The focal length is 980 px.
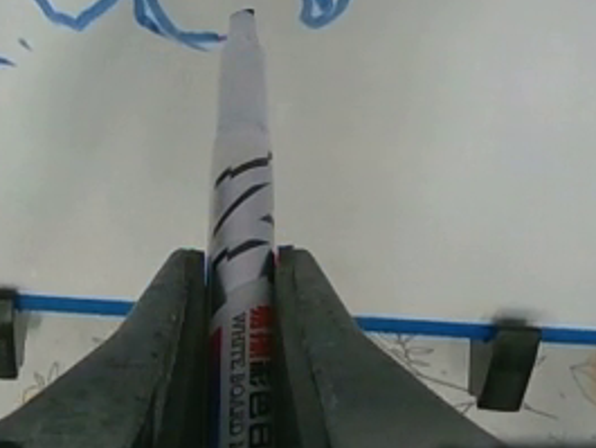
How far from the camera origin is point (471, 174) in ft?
0.86

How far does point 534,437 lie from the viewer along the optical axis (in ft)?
1.18

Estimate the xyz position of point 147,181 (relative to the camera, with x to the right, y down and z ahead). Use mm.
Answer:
(-41, -12, 261)

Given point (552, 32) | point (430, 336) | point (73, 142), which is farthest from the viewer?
point (430, 336)

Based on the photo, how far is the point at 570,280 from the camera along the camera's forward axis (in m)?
0.29

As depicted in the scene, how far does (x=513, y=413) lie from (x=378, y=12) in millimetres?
171

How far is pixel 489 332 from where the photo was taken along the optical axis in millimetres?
296

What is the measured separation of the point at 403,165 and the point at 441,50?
0.04 m

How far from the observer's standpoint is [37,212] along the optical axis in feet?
0.87

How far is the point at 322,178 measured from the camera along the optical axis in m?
0.27

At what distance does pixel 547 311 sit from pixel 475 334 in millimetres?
23

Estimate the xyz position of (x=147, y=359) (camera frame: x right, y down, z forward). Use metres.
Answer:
(-0.016, 0.014, 0.100)

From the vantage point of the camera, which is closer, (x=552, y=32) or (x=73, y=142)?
(x=552, y=32)

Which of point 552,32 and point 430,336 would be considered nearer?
point 552,32

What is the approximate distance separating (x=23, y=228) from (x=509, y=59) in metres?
0.14

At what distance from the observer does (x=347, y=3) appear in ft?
0.73

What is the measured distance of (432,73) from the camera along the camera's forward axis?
0.780ft

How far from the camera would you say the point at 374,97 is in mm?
245

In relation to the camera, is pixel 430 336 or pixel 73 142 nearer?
pixel 73 142

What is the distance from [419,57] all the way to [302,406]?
15.7 cm

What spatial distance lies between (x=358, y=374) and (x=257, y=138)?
0.217 feet

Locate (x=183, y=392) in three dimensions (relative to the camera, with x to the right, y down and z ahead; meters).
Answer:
(-0.011, 0.016, 0.096)

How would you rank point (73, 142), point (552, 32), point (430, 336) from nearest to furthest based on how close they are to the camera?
point (552, 32), point (73, 142), point (430, 336)
